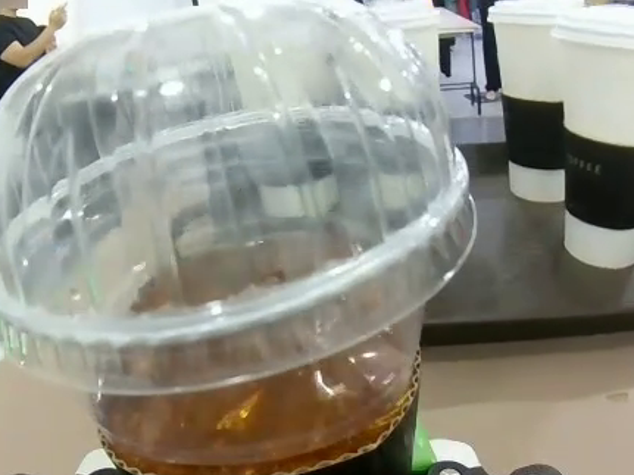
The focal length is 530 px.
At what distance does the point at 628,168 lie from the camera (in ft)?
0.963

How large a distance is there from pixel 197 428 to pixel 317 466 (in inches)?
0.80

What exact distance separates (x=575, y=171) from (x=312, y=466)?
30.8cm

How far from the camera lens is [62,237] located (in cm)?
7.7

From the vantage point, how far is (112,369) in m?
0.072

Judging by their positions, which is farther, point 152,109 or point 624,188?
point 624,188

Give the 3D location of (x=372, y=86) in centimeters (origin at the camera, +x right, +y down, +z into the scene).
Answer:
(0.9, -2.5, 8.4)

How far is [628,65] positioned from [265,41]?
10.58 inches

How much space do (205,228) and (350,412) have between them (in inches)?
1.46

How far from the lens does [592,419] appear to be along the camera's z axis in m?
0.233

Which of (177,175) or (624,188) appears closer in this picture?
(177,175)

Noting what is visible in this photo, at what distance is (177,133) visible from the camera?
0.256 ft

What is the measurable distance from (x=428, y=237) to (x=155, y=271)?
1.64 inches

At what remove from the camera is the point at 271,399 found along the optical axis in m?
0.079

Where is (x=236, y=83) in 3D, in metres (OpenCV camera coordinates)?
(-0.012, -0.024, 0.080)

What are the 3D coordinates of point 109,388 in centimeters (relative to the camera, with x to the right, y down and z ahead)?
(-3.1, 2.3, 7.3)

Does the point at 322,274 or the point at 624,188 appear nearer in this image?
the point at 322,274

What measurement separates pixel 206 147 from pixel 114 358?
1.34 inches

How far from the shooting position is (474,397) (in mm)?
264

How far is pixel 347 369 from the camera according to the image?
0.083 meters

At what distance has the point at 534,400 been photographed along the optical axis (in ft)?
0.832
